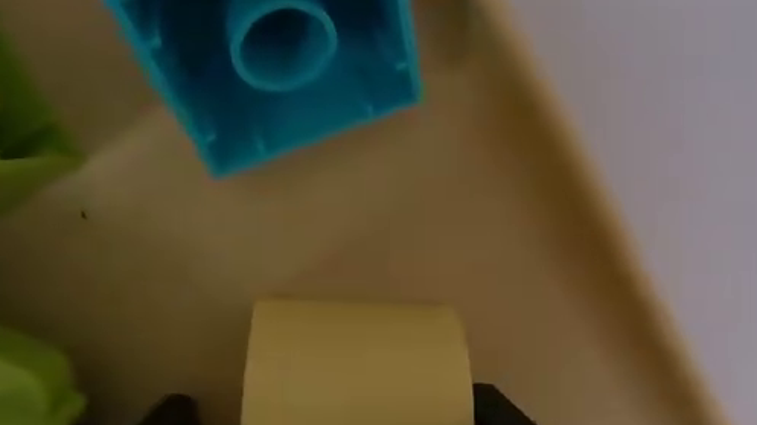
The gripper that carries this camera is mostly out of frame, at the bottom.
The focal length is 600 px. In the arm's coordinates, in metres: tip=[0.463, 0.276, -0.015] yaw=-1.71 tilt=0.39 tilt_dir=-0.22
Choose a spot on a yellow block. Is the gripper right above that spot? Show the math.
Yellow block: pixel (357, 421)
Going straight down, the gripper lands at: (332, 422)
Offset right in the image ≈ 0.003 m
Offset up in the image ≈ 0.006 m
Image right, in the arm's axes = (cos(yaw), sin(yaw)) = (cos(-1.71), sin(-1.71)) = (-0.139, -0.990)
Image up, in the arm's axes = (-sin(yaw), cos(yaw)) = (0.990, -0.139)
Move = offset right × image right + offset up × image up = 0.003 × (-0.139, -0.990) + 0.006 × (0.990, -0.139) = (0.006, -0.004) m
Goal = tip + move = (0.463, 0.276) + (0.006, -0.004) = (0.469, 0.272) m
Length of the move = √(0.006² + (-0.004)²) = 0.007 m
Lined up (within 0.02 m)? 0.007 < 0.02, so yes
